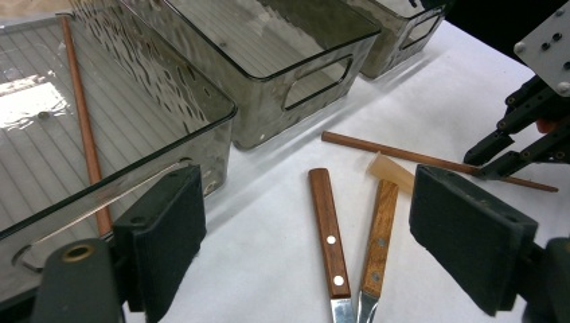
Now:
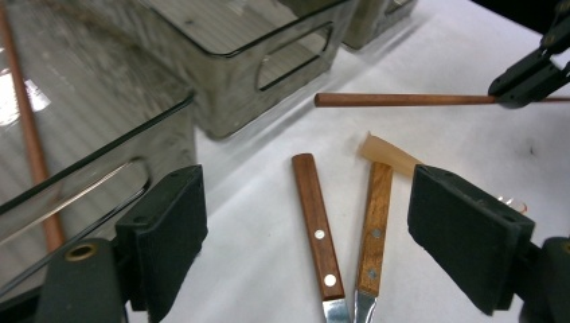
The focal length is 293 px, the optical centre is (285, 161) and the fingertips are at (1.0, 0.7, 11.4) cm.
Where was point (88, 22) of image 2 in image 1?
[146, 42]
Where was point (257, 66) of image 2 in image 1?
[286, 89]
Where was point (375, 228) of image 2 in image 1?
[380, 237]
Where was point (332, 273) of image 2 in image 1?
[341, 275]
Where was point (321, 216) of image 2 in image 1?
[333, 223]
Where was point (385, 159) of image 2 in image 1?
[391, 178]
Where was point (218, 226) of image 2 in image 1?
[240, 226]
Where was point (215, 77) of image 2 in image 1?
[250, 96]
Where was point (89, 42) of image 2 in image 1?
[141, 58]
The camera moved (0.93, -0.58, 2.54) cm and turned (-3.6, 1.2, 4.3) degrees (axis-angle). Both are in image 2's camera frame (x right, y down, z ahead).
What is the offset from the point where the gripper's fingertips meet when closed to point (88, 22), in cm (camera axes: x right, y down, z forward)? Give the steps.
In image 1: (146, 42)
Lens distortion: small
With the camera's turn undone = (146, 42) rotated by (3.6, -1.2, -4.3) degrees = (125, 30)
Disparity in x = 125 - 88 = 37 px
Pixels from centre = 125 - 285 = -160 px
Depth = (focal length * move right - pixels from centre * move ahead) / disparity = (293 * 0.93 - (-160) * 2.54) / 37 = (272.49 - (-406.4)) / 37 = 678.89 / 37 = 18.3 cm
Right of the camera ≈ -12.5 cm
Down from the camera ≈ -8.8 cm
From the fingertips = (right, down, depth) - fingertips = (-12.5, -8.8, 18.3) - (1.0, 0.7, 11.4) = (-13.5, -9.5, 6.9) cm
Would closing now pinch that exact spot? no
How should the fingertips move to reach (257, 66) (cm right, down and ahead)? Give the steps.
In image 1: (286, 89)
Lens distortion: small
With the camera's turn undone = (286, 89) rotated by (3.6, -1.2, -4.3) degrees = (274, 69)
Disparity in x = 274 - 257 = 17 px
Pixels from centre = 274 - 285 = -11 px
Depth = (focal length * move right - pixels from centre * move ahead) / disparity = (293 * 0.93 - (-11) * 2.54) / 17 = (272.49 - (-27.94)) / 17 = 300.43 / 17 = 17.7 cm
Right of the camera = (x - centre x) * depth / focal length = (257 - 285) * 17.7 / 293 = -1.7 cm
Down from the camera = (y - centre y) * depth / focal length = (66 - 161) * 17.7 / 293 = -5.7 cm
From the fingertips = (right, down, depth) - fingertips = (-1.7, -5.7, 17.7) - (1.0, 0.7, 11.4) = (-2.7, -6.4, 6.3) cm
Would closing now pinch that exact spot? no
